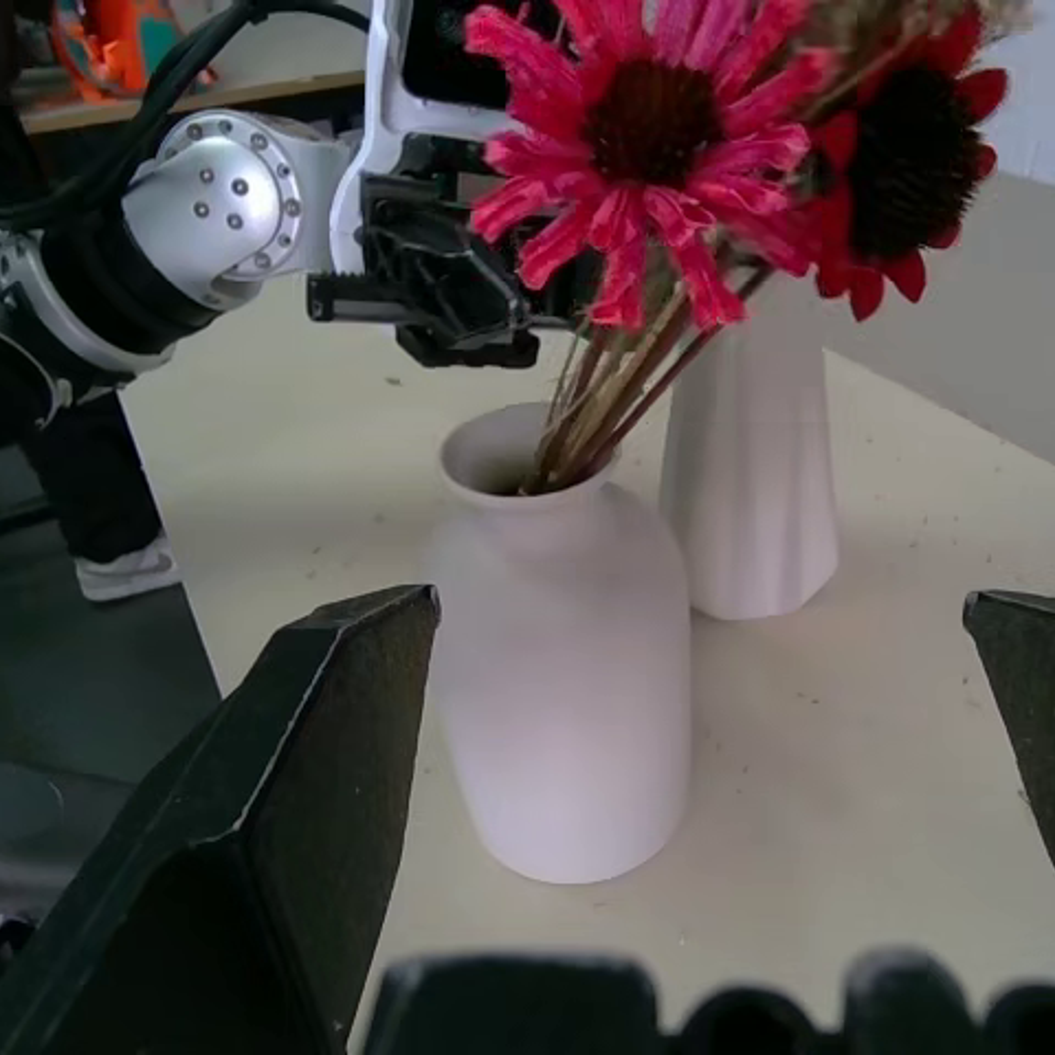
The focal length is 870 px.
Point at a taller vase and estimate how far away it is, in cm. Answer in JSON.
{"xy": [750, 473], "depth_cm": 32.5}
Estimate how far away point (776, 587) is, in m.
0.352
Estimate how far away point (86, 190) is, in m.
0.295
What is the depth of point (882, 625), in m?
0.367
